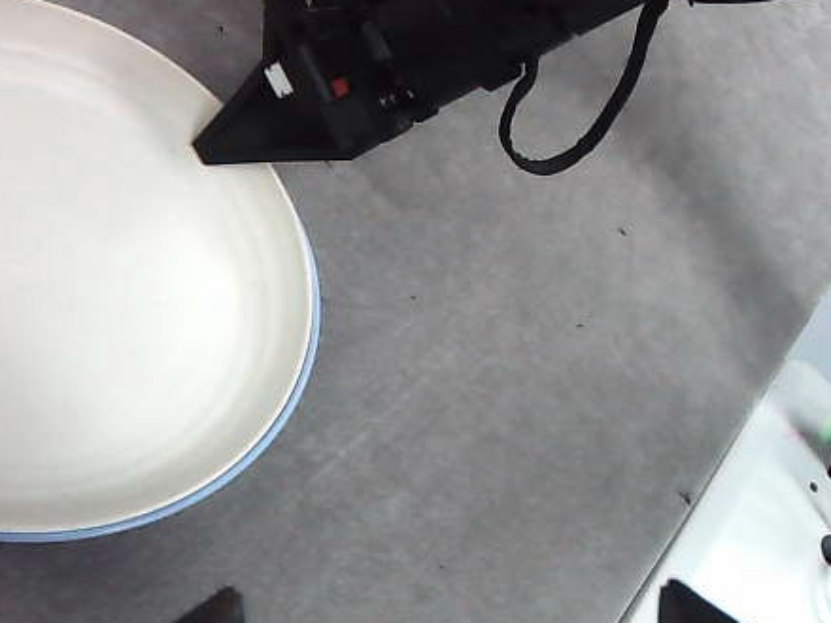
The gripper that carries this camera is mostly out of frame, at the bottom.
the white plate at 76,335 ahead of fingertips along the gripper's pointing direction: 7.6 inches
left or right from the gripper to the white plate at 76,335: left
